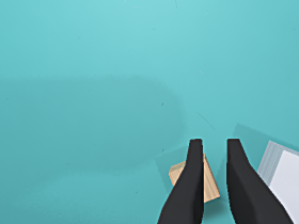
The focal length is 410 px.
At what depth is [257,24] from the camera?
296 mm

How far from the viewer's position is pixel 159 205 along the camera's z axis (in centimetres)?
31.1

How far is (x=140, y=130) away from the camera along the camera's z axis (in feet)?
1.02

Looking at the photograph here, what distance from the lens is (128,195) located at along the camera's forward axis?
314 mm
